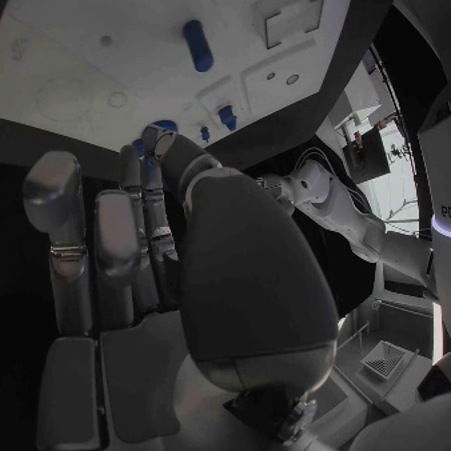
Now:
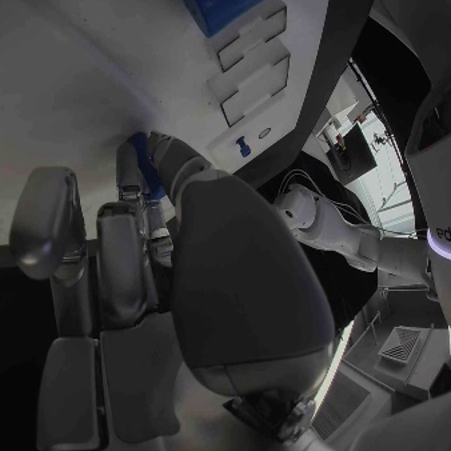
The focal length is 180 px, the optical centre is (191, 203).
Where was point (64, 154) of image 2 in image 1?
[133, 16]
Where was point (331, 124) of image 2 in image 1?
[351, 120]
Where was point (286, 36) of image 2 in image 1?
out of view
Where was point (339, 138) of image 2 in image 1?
[357, 135]
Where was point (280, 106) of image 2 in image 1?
[310, 56]
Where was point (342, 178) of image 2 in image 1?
[355, 176]
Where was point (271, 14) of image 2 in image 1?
out of view
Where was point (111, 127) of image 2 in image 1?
[178, 7]
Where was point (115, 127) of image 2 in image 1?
[181, 8]
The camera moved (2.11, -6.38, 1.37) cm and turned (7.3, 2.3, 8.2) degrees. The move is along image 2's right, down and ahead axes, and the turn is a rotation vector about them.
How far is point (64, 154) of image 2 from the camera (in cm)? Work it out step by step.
In image 1: (133, 16)
Lens distortion: too large to triangulate
Estimated depth ≈ 9.8 cm
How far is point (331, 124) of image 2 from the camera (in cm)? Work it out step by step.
In image 1: (351, 120)
Lens distortion: too large to triangulate
Estimated depth ≈ 127.5 cm
